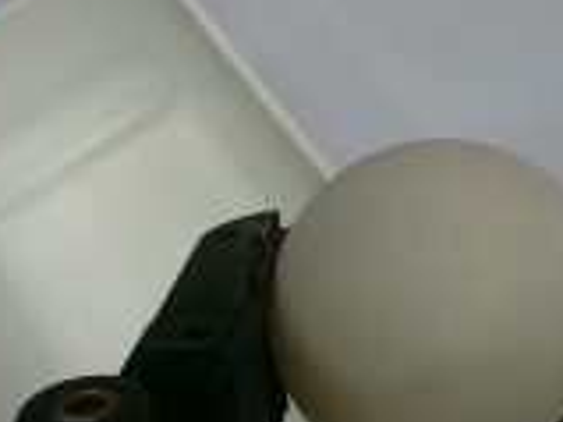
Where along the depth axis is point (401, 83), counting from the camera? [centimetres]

Close to 27.7 cm.

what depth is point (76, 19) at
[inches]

Somewhere near 10.6 in.

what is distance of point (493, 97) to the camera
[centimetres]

Roughly 26.7 cm.

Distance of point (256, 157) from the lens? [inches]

The camera is 10.8 in from point (256, 157).

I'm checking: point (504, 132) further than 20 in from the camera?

Nope

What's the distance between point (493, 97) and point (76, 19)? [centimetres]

It's about 14.5 cm.

